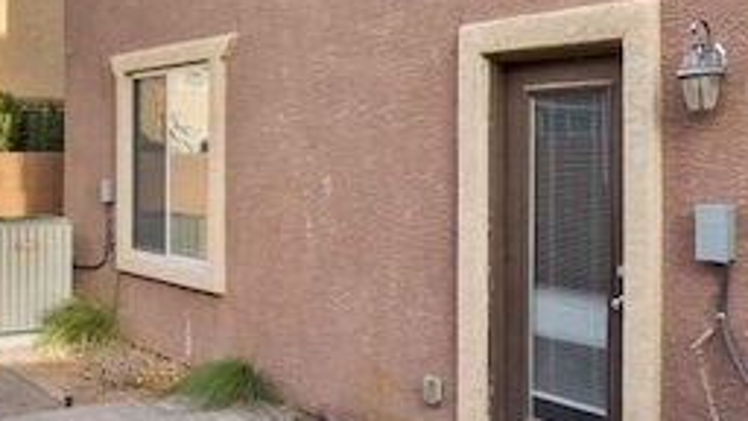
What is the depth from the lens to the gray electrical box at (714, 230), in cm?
437.5
